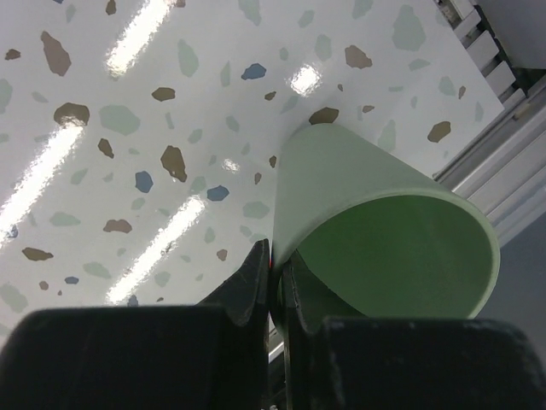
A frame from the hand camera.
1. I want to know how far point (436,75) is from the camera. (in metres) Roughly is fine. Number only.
0.23
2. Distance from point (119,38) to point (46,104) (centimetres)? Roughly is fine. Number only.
6
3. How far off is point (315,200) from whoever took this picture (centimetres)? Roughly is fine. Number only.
12
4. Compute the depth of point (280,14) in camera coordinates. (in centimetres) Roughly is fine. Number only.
20
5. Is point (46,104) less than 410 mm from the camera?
yes
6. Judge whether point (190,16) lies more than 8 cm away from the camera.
yes
